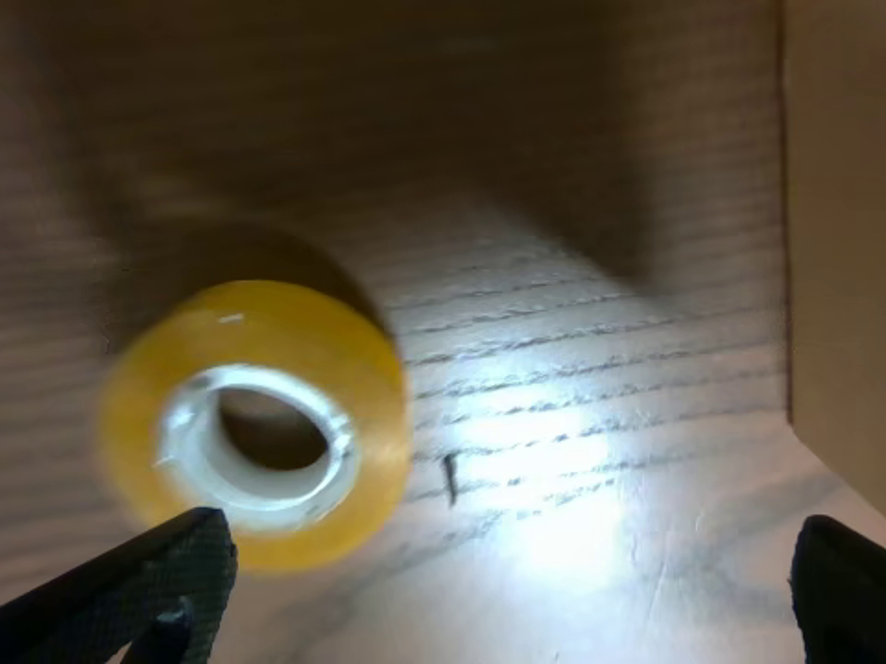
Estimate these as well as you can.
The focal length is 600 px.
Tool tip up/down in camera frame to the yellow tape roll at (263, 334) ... Up
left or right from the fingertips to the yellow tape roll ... Left
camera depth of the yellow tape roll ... 99 mm
